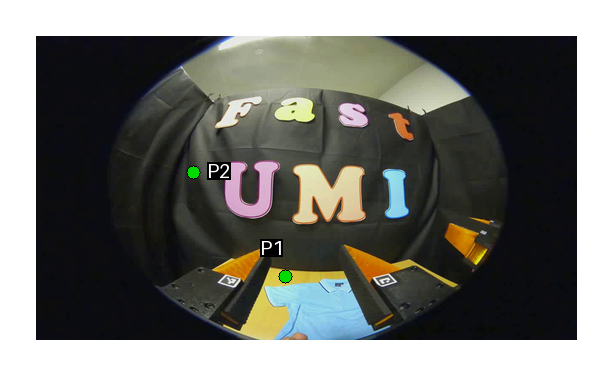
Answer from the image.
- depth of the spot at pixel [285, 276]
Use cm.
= 50.3
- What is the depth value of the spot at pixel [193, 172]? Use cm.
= 61.5
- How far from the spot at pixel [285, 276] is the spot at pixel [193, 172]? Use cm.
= 85.0
